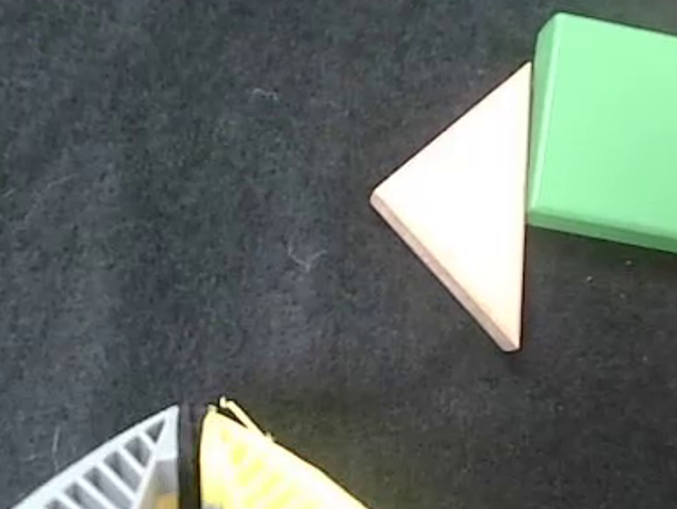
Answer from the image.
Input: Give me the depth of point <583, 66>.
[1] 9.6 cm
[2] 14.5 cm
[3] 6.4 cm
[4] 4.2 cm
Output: 2
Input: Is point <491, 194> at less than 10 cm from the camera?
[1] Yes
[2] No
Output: 2
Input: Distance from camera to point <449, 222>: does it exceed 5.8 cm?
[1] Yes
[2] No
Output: 1
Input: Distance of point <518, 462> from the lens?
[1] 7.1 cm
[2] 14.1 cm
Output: 2
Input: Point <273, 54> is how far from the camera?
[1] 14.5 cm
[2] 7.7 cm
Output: 1
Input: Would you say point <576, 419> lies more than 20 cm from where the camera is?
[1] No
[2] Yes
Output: 1
